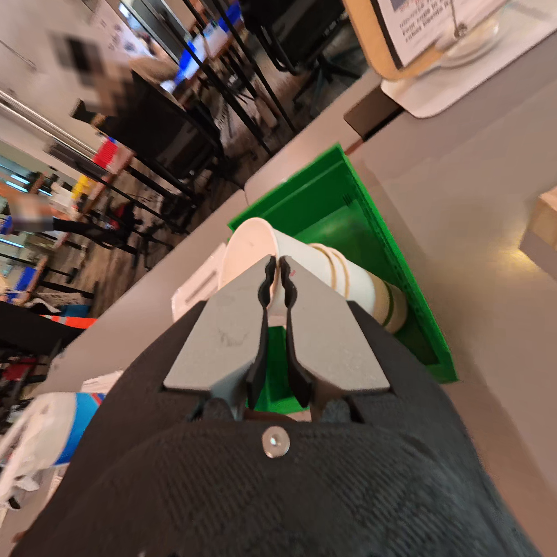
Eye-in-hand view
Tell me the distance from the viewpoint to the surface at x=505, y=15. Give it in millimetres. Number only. 341
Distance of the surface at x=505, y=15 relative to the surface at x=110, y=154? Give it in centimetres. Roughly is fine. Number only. 289
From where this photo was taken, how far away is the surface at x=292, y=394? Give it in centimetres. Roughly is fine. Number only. 30
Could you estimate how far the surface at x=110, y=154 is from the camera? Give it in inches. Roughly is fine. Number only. 90
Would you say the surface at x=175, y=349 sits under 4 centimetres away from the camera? No.
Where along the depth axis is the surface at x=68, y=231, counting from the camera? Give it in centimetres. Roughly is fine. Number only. 227
